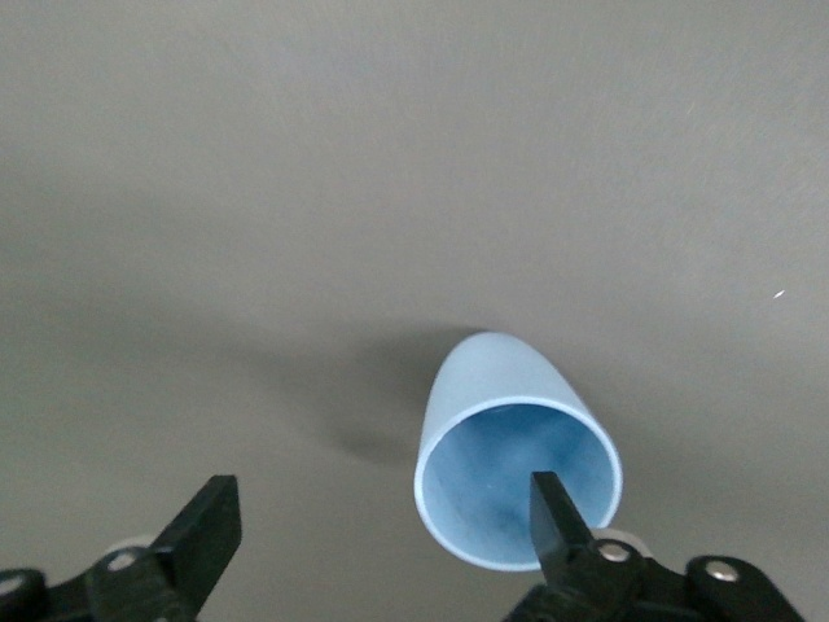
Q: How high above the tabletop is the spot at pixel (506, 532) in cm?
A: 10
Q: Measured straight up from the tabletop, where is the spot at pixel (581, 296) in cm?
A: 0
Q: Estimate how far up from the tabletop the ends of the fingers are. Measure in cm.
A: 13
